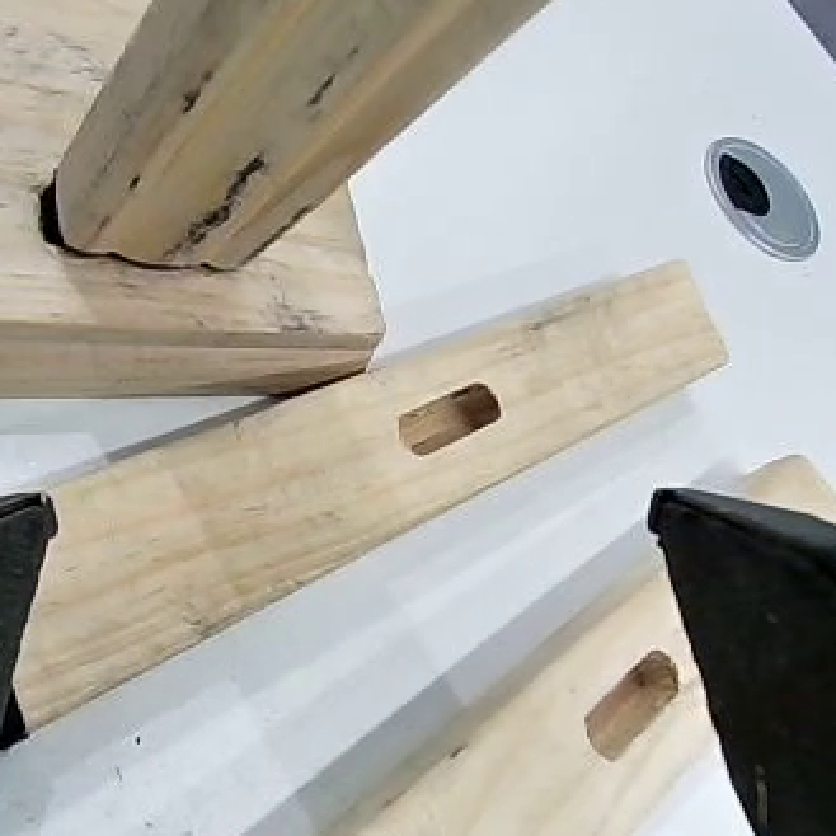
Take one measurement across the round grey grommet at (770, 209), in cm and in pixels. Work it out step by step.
Actual span: about 5.8 cm
Endpoints: (720, 142), (807, 258)
Span in pixels = sqrt((807 - 720)^2 + (258 - 142)^2) = 145 px
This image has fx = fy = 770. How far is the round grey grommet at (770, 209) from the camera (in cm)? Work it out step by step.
Distance = focal length * actual span / span in pixels = 770 * 5.8 / 145 = 30.8 cm
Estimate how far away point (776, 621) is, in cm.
7.3
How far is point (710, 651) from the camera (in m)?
0.09
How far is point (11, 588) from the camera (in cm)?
9.0
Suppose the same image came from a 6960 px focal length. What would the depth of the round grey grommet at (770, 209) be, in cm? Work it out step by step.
Distance = focal length * actual span / span in pixels = 6960 * 5.8 / 145 = 278.4 cm
